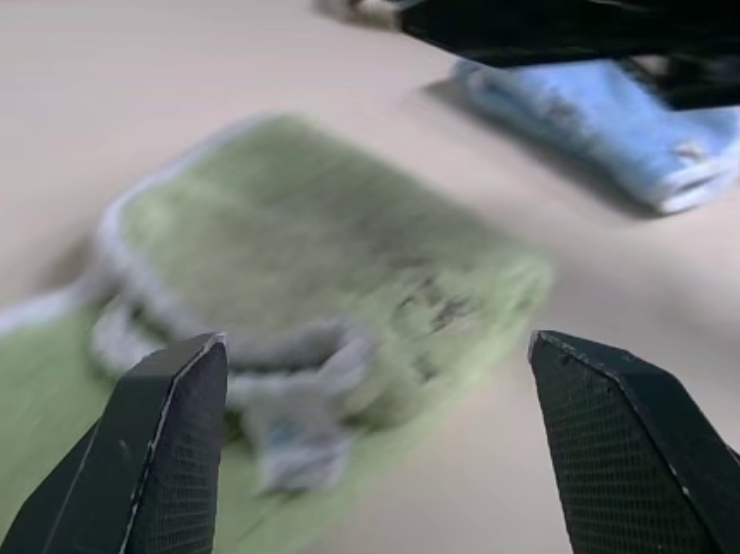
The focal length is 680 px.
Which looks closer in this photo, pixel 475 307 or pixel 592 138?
pixel 475 307

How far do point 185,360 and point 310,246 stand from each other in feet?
0.446

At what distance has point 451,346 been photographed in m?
0.194

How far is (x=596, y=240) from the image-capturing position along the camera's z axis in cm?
32.7

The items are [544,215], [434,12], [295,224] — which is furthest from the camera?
[544,215]

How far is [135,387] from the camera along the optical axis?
0.074 meters

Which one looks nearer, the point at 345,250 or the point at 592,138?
the point at 345,250

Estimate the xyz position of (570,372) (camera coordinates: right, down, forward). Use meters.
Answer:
(0.026, 0.013, 0.091)

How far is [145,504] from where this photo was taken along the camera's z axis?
0.203 feet

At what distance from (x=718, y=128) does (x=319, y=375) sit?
337 millimetres

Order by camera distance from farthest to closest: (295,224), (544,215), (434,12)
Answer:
1. (544,215)
2. (295,224)
3. (434,12)

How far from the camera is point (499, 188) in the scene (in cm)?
34.9

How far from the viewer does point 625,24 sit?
17.0 centimetres

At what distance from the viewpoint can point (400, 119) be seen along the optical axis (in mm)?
394

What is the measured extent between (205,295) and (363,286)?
0.046 metres

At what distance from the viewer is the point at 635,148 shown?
36.5 cm

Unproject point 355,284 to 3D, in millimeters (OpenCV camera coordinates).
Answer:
(-5, 2, 202)

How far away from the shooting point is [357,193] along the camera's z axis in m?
0.245

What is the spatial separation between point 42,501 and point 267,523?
102 millimetres

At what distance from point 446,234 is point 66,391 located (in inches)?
5.12

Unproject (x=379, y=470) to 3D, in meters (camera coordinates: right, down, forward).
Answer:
(0.002, 0.052, 0.180)

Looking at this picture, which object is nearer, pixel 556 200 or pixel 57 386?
pixel 57 386

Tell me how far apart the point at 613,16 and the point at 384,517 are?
0.442ft
